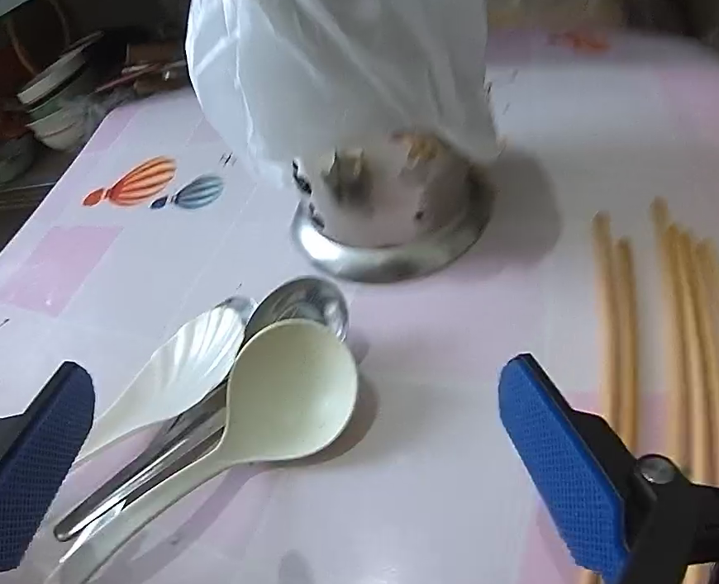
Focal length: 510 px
| point [367, 389] depth value | 0.228 meters |
| point [349, 401] camera range | 0.204 meters |
| depth at point [188, 501] | 0.203 meters |
| farther item, point [112, 277] vs point [47, 488] | point [112, 277] |
| more distant: point [380, 135] or point [493, 288] | point [493, 288] |
| distance point [349, 401] to point [112, 277] | 0.213 meters |
